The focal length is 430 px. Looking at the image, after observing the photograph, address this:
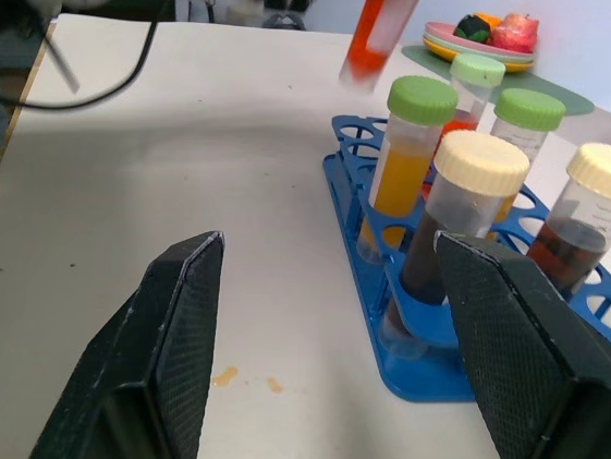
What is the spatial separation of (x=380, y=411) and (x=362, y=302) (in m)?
0.067

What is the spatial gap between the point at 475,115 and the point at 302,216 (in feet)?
0.468

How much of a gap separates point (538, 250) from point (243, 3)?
198 millimetres

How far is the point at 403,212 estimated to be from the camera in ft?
0.848

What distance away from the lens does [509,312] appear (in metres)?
0.072

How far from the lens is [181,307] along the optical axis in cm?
6.9

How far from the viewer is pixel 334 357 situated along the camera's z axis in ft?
0.726

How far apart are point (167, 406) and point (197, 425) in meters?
0.017

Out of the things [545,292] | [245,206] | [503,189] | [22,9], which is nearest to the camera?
[545,292]

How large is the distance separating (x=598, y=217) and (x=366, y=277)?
0.395 ft

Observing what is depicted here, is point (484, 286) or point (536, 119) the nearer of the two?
point (484, 286)

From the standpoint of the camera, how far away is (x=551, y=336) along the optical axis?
0.064 metres

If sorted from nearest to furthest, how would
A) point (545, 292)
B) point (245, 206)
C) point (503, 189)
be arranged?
point (545, 292), point (503, 189), point (245, 206)

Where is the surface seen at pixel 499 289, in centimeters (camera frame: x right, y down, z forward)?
(3.3, 1.0, 7.6)

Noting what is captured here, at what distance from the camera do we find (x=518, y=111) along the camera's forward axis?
0.782 ft

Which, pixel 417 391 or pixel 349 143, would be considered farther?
pixel 349 143

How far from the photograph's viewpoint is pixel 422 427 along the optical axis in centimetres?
19.8

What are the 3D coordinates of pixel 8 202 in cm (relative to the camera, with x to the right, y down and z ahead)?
(-20.0, -1.8, 28.1)

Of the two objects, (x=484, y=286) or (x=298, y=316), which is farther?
(x=298, y=316)

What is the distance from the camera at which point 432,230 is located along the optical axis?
19.2cm

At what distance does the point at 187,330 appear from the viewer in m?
0.071

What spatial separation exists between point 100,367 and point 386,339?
18.2 centimetres

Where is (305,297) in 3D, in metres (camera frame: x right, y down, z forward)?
(0.000, 0.039, 0.252)
